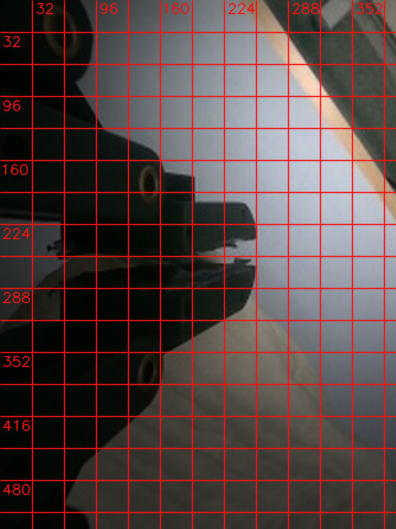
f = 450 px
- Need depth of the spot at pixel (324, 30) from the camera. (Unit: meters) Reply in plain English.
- Roughly 1.310m.
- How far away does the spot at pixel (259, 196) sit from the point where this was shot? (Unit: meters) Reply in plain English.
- Looks like 0.324m.
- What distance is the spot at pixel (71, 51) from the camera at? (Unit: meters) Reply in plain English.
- About 0.060m.
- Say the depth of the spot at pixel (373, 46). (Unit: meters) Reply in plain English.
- It's about 1.461m away.
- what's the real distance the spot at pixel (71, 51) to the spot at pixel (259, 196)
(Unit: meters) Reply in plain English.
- Looks like 0.272m.
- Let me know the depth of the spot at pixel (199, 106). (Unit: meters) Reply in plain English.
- Approximately 0.302m.
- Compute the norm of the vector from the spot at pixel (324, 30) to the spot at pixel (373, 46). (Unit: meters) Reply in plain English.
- ~0.263m
